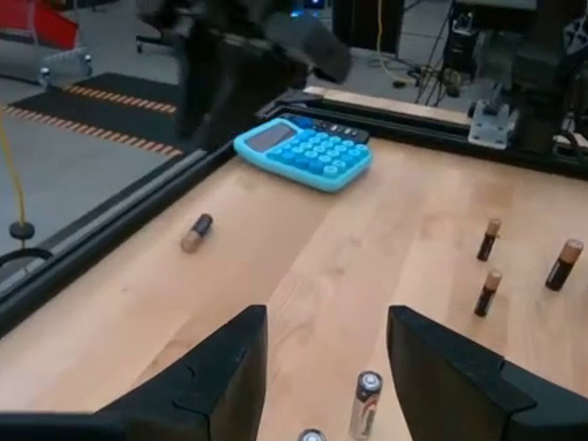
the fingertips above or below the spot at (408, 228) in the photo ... Below
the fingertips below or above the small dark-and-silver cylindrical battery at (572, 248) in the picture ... Below
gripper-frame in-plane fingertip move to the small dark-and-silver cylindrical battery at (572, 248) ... Right by 22.3 cm, down by 7.1 cm
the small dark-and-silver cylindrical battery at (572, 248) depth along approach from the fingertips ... 24.9 cm
